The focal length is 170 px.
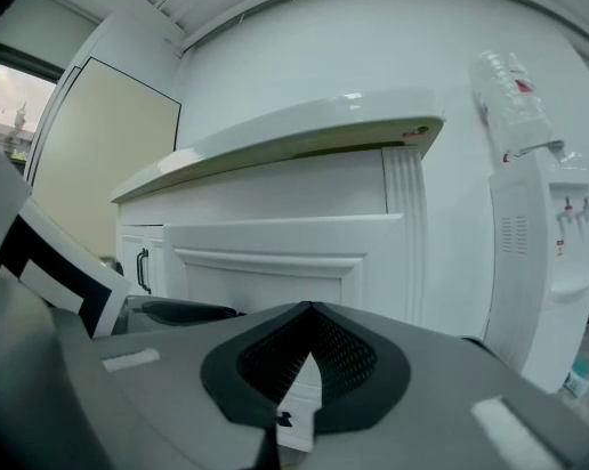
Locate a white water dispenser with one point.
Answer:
(540, 265)

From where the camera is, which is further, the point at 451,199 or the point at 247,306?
the point at 451,199

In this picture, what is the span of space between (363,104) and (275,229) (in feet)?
0.55

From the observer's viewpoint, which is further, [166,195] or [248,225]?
[166,195]

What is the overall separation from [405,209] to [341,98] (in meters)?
0.16

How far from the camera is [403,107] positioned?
134 mm

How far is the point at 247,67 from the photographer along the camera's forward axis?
858 millimetres

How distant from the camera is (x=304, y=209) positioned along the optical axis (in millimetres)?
242

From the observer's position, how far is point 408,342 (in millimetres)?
58

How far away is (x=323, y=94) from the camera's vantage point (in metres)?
0.64

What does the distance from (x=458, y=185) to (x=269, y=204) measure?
0.66 metres

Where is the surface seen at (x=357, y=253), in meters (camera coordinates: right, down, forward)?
(0.050, 0.015, 0.130)

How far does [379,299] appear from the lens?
12.9cm

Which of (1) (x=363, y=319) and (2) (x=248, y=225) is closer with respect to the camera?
(1) (x=363, y=319)

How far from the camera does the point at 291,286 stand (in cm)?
14.9

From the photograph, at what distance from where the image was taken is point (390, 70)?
50.0 cm

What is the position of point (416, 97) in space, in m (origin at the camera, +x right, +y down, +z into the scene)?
(0.129, -0.151, 0.127)

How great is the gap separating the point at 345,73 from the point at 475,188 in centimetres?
76.0
